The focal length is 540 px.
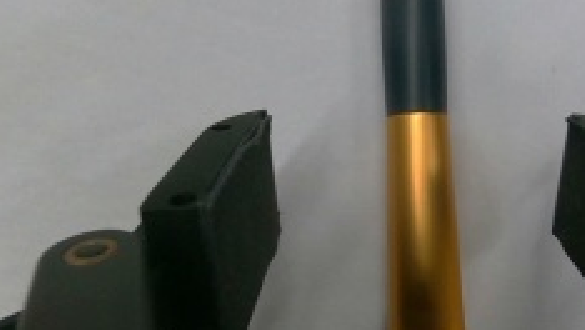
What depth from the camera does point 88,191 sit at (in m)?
0.128

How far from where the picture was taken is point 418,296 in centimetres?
10.9

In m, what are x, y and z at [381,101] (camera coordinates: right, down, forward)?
(0.020, -0.014, 0.119)

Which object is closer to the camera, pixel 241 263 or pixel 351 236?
pixel 241 263

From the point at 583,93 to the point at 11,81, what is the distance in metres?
0.126

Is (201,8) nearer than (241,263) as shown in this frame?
No

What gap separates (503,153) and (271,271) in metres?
0.058

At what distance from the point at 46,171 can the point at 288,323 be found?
0.063 metres

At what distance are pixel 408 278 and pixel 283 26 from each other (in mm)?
61

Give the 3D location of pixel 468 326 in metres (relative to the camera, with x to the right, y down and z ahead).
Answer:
(0.039, 0.036, 0.114)

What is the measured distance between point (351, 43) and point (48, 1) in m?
0.067

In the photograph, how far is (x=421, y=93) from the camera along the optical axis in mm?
112

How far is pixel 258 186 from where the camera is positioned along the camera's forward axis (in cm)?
9.6

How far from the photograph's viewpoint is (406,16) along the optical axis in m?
0.114

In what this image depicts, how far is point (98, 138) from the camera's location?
0.129 metres

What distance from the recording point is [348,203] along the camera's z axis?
0.119 meters

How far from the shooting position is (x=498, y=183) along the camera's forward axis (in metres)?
0.115

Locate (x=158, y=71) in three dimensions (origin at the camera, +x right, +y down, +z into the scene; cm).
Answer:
(-2.8, -2.0, 12.7)

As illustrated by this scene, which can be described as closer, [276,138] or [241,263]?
[241,263]

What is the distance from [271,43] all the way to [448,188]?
5.0 cm

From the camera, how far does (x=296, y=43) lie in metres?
0.123
